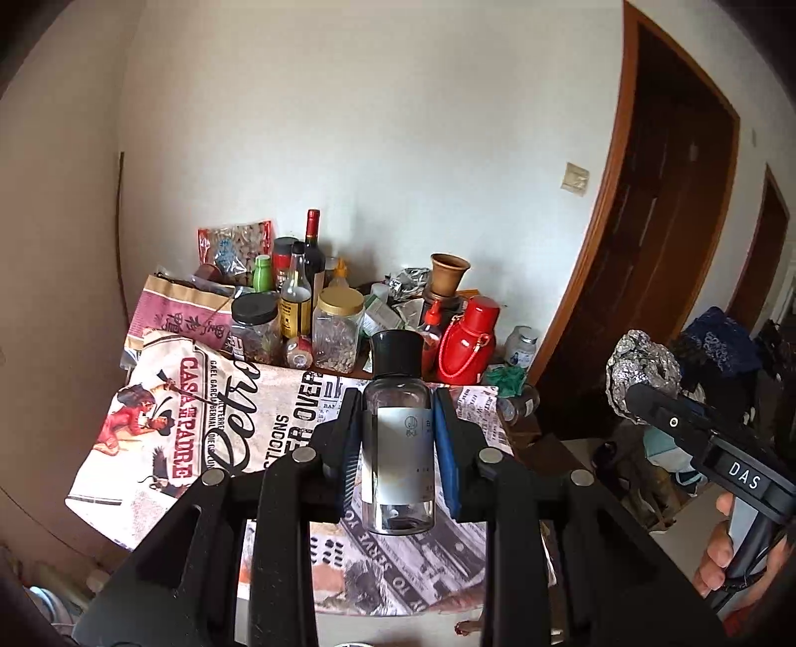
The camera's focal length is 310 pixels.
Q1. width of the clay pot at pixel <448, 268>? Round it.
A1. Approx. 7 cm.

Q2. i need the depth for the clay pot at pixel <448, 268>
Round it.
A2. Approx. 61 cm.

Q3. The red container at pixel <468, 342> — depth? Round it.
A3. Approx. 57 cm.

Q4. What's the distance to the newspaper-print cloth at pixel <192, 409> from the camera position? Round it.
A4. Approx. 45 cm.

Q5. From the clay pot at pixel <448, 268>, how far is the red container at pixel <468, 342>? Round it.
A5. Approx. 15 cm.

